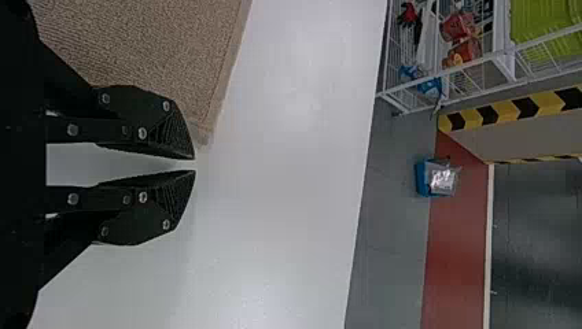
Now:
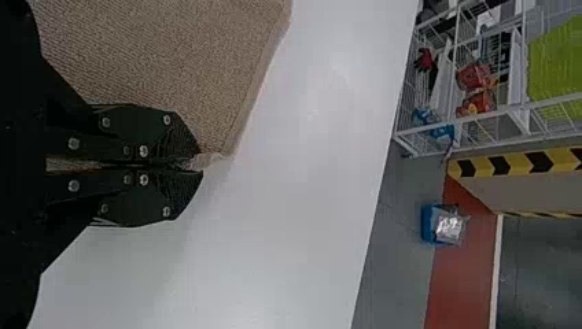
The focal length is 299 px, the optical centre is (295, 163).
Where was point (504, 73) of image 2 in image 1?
[488, 22]
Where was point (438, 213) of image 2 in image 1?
[431, 167]
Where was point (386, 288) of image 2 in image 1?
[386, 241]
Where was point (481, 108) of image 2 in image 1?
[466, 58]
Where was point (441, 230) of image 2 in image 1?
[435, 183]
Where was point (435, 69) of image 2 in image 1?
[419, 23]
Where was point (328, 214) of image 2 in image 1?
[323, 142]
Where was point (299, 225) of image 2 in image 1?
[298, 151]
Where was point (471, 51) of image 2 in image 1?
[454, 3]
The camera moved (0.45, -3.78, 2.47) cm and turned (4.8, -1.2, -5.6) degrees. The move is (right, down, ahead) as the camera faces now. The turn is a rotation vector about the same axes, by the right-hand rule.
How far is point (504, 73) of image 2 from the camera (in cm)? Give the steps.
Same point in image 1: (488, 22)
Lens distortion: small
Without the rotation = (488, 22) rotated by (-4.8, 1.2, 5.6) degrees = (502, 69)
Parallax in y = 69 − 73 = -4 px, too small to triangulate
Estimated depth ≈ 186.1 cm
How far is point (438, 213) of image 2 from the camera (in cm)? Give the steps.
Same point in image 1: (431, 167)
Lens distortion: small
Without the rotation = (431, 167) rotated by (-4.8, 1.2, 5.6) degrees = (437, 206)
Parallax in y = 206 − 213 = -7 px, too small to triangulate
Estimated depth ≈ 168.5 cm
